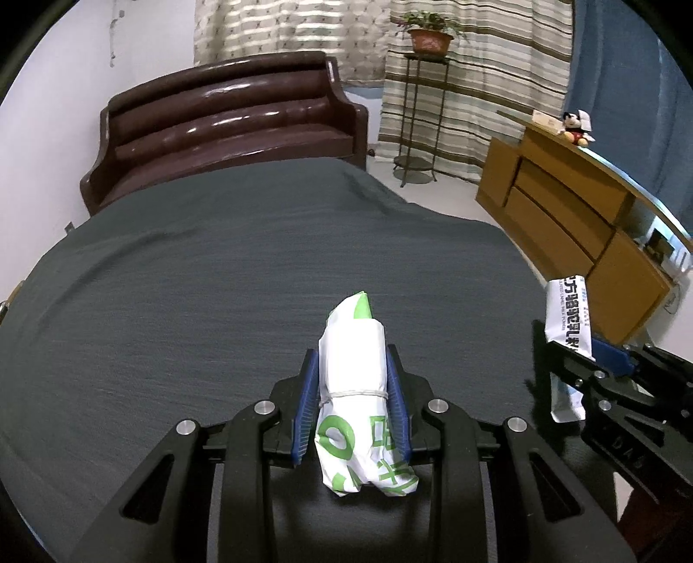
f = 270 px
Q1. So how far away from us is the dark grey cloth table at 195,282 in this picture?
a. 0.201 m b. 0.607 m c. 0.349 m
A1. a

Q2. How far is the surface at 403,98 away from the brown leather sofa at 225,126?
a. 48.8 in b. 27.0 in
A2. a

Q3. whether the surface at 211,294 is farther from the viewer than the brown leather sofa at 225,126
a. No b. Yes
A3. a

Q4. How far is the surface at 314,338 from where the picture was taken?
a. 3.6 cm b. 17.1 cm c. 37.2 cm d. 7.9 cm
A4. b

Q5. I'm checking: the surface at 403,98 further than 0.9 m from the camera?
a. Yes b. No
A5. a

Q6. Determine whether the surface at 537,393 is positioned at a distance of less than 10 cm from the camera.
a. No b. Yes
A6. a

